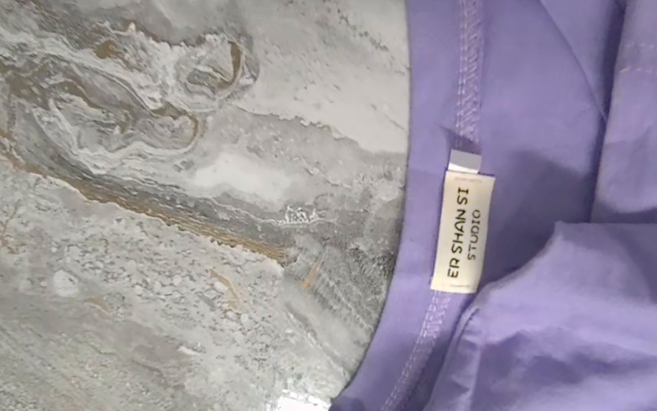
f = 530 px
The point at <270, 244> is less than 8.7cm from camera, true?
a: Yes
b: No
=> b: No
Estimate the camera's range to the point at <299, 379>.
a: 70.5cm
b: 46.5cm
c: 20.2cm
d: 30.6cm
=> c: 20.2cm
Okay, the point at <651, 46> versus the point at <168, 273>: which one's closer to the camera?
a: the point at <168, 273>
b: the point at <651, 46>
=> b: the point at <651, 46>
